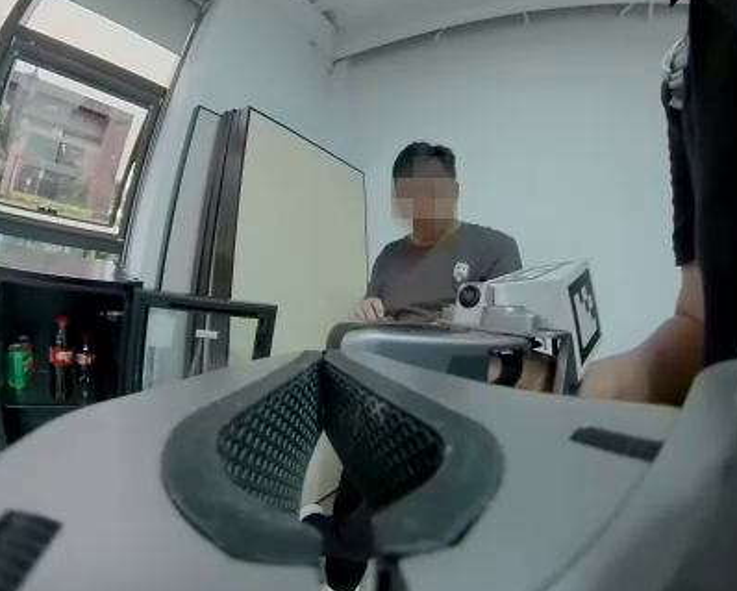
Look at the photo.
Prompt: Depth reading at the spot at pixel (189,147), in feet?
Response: 3 ft.

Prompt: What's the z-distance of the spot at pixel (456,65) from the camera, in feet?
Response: 4 ft.

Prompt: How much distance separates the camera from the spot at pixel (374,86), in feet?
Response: 5 ft.

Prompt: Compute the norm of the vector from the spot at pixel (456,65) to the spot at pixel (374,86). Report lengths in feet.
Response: 2 ft.

